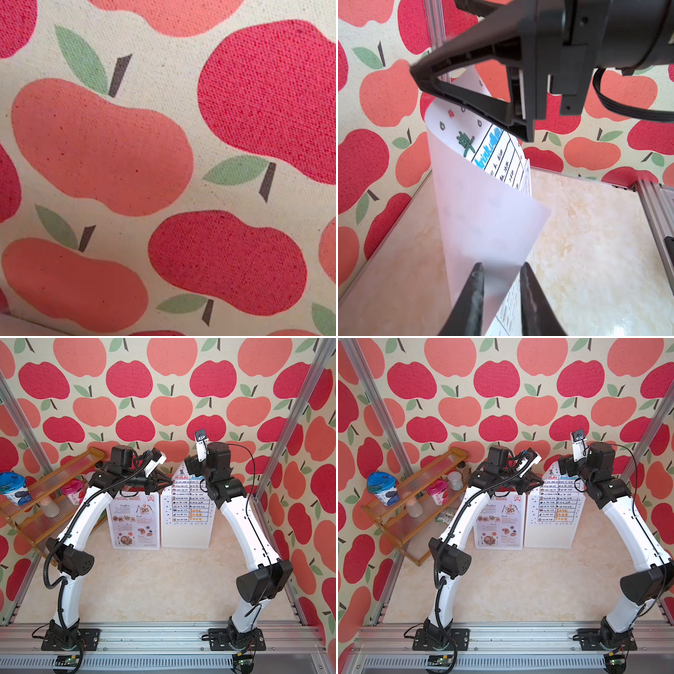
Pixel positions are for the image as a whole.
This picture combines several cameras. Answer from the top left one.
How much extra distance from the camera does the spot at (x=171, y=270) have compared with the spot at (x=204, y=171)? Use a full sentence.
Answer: From the viewpoint, the spot at (x=171, y=270) is farther than the spot at (x=204, y=171) by approximately 8.2 centimeters.
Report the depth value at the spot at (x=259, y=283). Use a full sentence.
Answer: From the lens, the spot at (x=259, y=283) is about 49.7 centimeters away.
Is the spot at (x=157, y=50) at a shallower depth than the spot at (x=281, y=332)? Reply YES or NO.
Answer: YES
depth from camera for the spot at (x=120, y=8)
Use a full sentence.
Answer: Relative to the camera, the spot at (x=120, y=8) sits at a depth of 36.6 centimeters.
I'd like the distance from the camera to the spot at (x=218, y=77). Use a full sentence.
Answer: The scene depth at the spot at (x=218, y=77) is 37.7 centimeters.
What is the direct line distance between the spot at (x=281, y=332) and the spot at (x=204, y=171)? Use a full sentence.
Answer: The distance from the spot at (x=281, y=332) to the spot at (x=204, y=171) is 24.5 centimeters.
